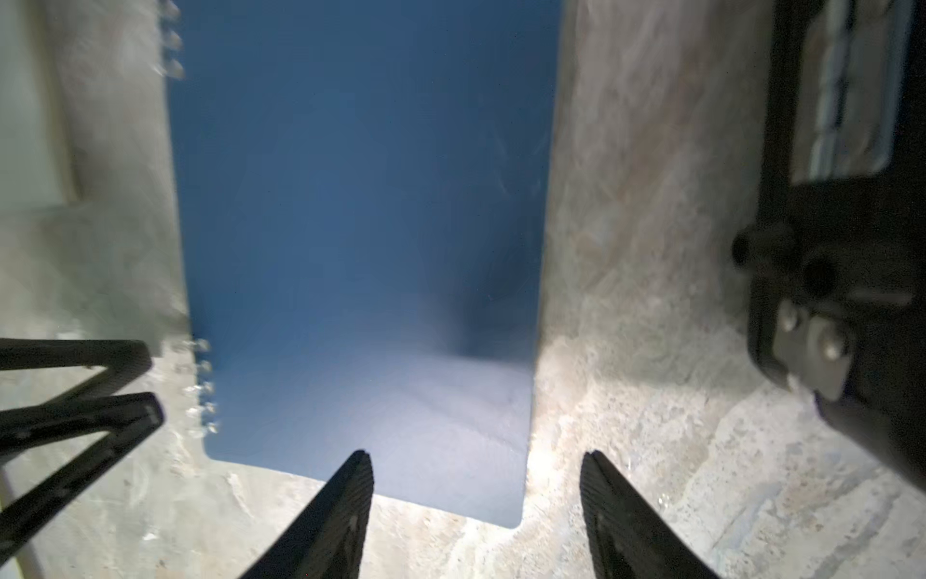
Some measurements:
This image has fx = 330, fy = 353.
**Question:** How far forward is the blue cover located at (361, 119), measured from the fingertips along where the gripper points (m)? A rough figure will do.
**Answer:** 0.08

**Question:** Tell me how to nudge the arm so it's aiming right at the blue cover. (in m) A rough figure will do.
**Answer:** 0.04 left, then 0.09 up

